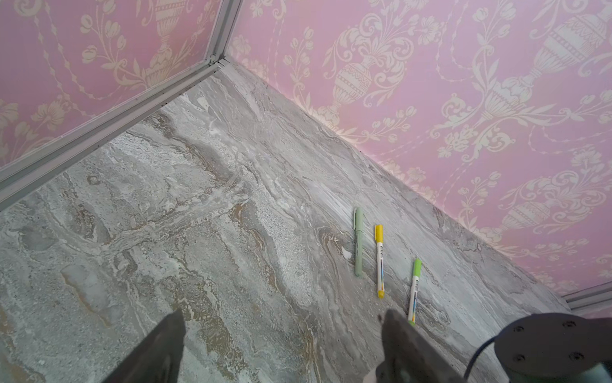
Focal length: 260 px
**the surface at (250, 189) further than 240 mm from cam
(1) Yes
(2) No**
(1) Yes

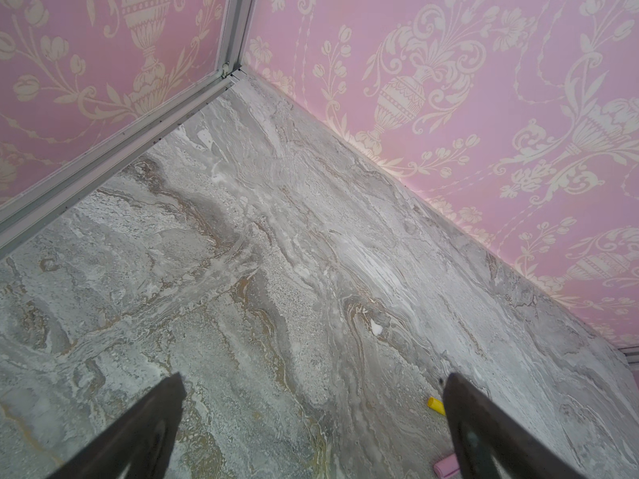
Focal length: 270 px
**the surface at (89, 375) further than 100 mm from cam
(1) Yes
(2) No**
(1) Yes

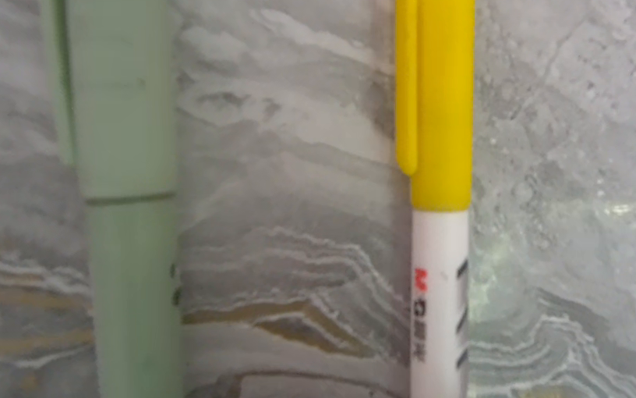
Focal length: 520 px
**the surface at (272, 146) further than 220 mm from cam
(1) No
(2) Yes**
(1) No

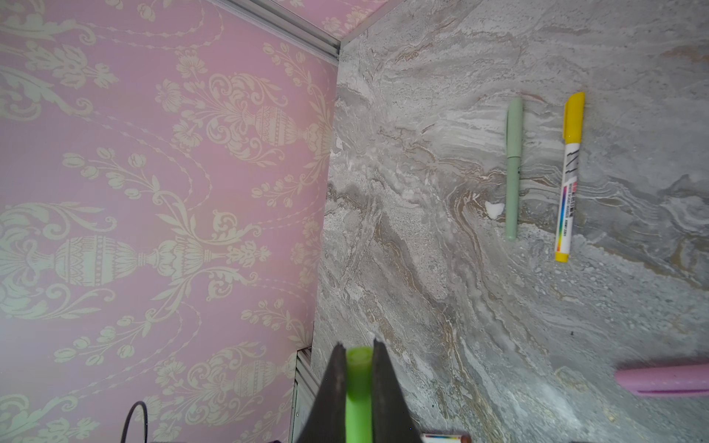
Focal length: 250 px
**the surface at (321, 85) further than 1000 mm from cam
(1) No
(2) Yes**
(1) No

